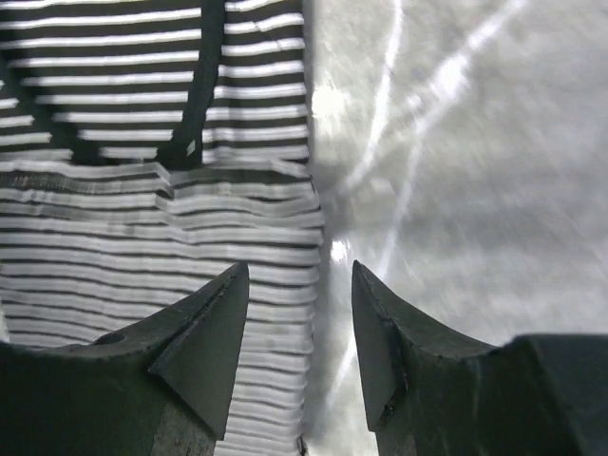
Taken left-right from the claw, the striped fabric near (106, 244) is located 4.4 inches left.
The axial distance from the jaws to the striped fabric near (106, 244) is 1.8 inches.
